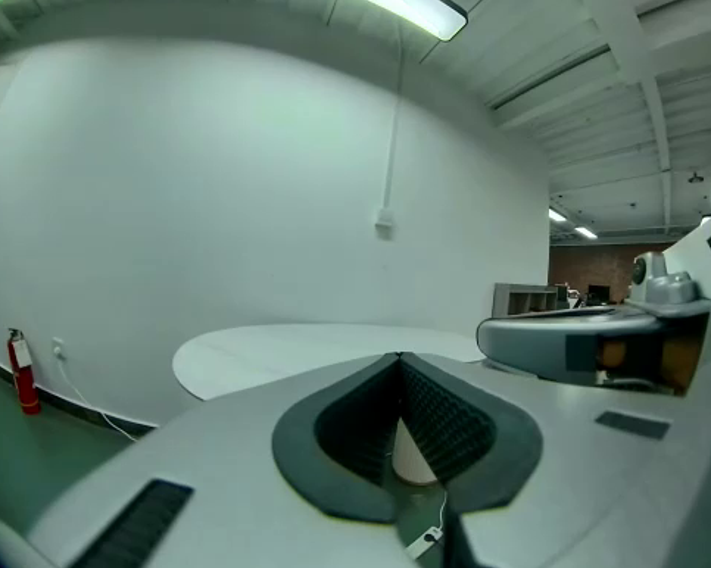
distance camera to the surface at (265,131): 94.5 cm
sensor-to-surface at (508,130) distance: 143.9 cm
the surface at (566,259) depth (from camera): 432.1 cm
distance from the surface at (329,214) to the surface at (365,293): 46.2 cm
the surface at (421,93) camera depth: 114.8 cm
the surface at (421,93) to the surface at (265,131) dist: 109.6 cm
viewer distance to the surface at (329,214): 109.7 cm
